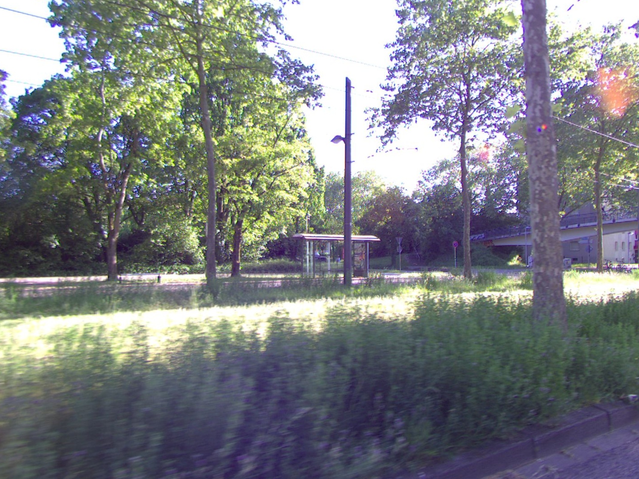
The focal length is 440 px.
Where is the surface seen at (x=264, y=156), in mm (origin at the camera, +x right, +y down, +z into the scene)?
(-3071, -4474, 24583)

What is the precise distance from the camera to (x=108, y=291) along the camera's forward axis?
39.4ft

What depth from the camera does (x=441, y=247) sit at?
6074cm

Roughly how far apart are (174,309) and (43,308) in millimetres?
3020

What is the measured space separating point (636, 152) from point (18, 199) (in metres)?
42.8

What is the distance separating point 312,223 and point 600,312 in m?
33.9

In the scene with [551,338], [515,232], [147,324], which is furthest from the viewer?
[515,232]

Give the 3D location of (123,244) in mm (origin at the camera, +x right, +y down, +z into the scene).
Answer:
(-15662, 376, 34718)

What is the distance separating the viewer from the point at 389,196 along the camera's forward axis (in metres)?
52.1

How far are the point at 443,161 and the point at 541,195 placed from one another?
223ft

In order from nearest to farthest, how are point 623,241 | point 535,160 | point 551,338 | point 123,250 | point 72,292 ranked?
point 551,338 < point 535,160 < point 72,292 < point 123,250 < point 623,241

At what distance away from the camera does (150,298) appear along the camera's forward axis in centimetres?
1116

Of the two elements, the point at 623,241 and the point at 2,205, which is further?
the point at 623,241

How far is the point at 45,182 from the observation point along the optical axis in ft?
66.4

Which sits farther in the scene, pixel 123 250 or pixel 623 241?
pixel 623 241

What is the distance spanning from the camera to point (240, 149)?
27.2 meters

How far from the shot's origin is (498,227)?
206ft

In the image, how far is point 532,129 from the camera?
17.3 feet

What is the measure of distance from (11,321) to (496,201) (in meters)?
59.8

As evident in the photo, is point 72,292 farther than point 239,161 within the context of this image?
No

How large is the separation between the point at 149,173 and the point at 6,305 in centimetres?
1893

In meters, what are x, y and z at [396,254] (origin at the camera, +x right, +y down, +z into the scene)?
(10.78, 2.08, 62.67)

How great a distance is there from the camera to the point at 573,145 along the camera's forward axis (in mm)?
25156
